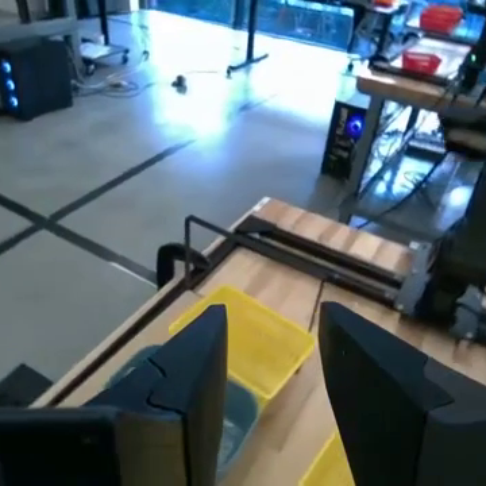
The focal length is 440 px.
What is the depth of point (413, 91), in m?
1.788
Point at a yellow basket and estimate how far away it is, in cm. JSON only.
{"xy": [272, 344], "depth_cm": 59.4}
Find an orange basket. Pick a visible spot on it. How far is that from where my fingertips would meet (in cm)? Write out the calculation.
Where the fingertips would meet: at (273, 323), depth ≈ 11.0 cm
Orange basket: at (421, 62), depth ≈ 188.8 cm
Forward = object depth − fingertip depth = 188.8 − 11.0 = 177.8 cm
Right of the fingertips ≈ 81.4 cm
Down from the fingertips ≈ -82.2 cm
Total distance = √(forward² + right² + down²) = √(177.8² + 81.4² + (-82.2)²) = 212.1 cm
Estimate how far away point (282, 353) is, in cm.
57.8
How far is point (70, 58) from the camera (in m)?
3.636
